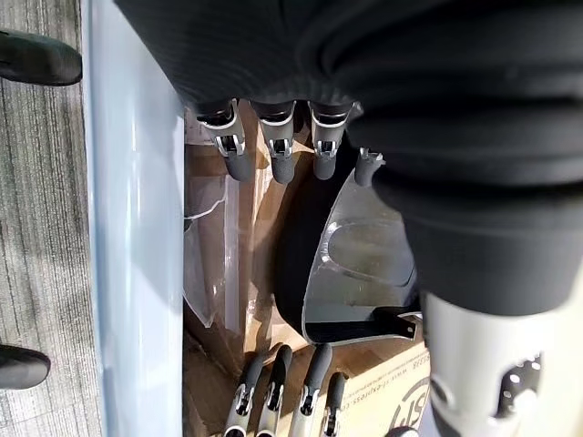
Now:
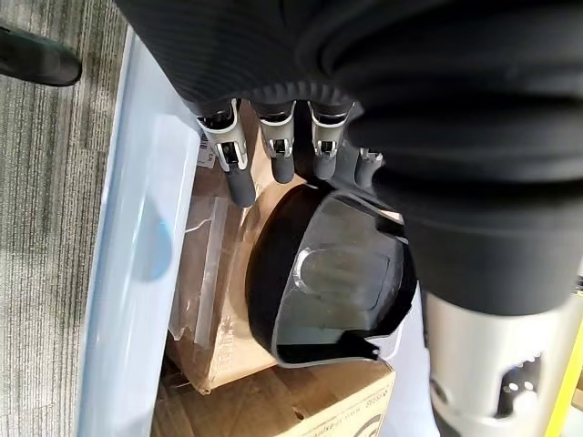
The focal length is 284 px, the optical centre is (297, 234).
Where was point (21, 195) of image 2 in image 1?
[50, 199]
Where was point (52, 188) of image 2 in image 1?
[77, 189]
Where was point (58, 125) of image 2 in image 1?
[72, 125]
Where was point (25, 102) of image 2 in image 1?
[36, 106]
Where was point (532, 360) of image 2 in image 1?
on the gripper
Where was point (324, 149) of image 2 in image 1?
on the gripper
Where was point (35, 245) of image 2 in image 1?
[72, 245]
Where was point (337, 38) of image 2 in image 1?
on the gripper
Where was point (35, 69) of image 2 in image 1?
[40, 70]
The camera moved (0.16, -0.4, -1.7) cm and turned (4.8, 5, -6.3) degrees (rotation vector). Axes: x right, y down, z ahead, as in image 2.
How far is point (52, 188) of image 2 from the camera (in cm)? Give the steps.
In image 1: (77, 189)
Lens distortion: small
Corrected for the turn = (77, 189) rotated by (-4.8, -5, 6.3) degrees = (43, 184)
Parallax in x = 43 - 52 = -9 px, too small to triangulate
Depth: about 52.6 cm
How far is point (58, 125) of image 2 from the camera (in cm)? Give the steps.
In image 1: (72, 125)
Lens distortion: small
Corrected for the turn = (72, 125) rotated by (-4.8, -5, 6.3) degrees = (50, 118)
Parallax in x = 50 - 58 = -8 px, too small to triangulate
Depth: about 50.9 cm
